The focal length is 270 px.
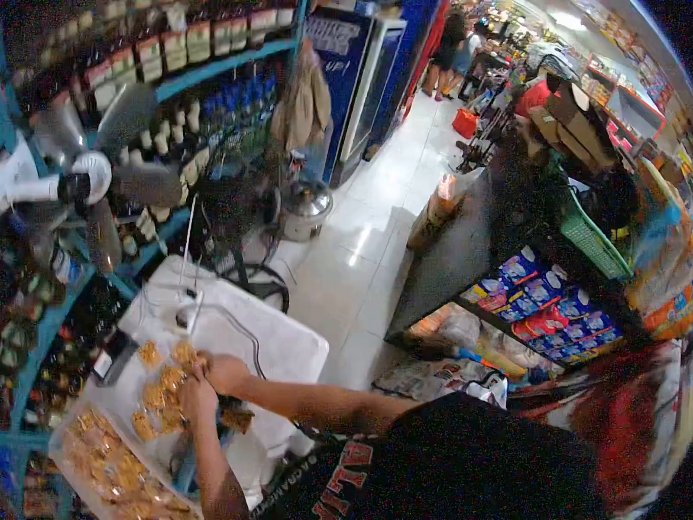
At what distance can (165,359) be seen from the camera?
1.427 feet

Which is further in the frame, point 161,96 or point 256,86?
point 256,86

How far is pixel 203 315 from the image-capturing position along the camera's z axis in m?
0.51

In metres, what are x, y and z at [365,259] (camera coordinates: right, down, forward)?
(0.110, -0.005, 1.577)

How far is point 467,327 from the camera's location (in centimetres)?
106.9

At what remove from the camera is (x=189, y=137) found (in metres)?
0.74

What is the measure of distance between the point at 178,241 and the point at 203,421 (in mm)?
712

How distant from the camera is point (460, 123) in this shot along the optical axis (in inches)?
106.73

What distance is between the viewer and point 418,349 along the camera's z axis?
45.06 inches

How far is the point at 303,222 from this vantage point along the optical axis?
1406 millimetres

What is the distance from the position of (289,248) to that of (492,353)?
1.17 m

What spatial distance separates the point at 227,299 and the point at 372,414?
1.379 feet

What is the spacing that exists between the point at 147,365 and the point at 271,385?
0.32m

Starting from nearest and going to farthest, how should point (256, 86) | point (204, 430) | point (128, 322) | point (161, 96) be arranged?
1. point (204, 430)
2. point (128, 322)
3. point (161, 96)
4. point (256, 86)

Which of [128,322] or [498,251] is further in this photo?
[498,251]

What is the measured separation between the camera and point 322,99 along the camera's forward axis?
106.0 cm

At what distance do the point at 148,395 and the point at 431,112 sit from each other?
3.81 m

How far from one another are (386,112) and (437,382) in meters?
1.71

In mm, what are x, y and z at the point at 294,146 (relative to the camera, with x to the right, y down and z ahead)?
(-213, -480, 1035)

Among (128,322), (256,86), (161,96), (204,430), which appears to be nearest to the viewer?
(204,430)

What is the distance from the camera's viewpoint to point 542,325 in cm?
76.5

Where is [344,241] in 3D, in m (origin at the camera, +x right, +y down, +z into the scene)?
(-0.012, -0.109, 1.609)
